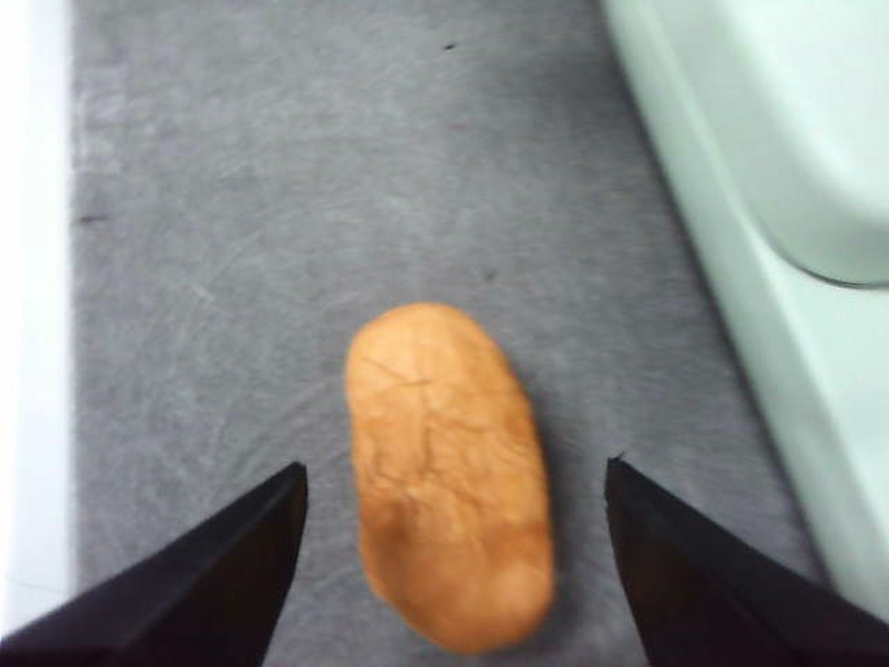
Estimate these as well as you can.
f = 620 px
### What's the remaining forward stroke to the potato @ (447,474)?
0.8 in

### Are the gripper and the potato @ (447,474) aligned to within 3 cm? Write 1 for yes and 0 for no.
1

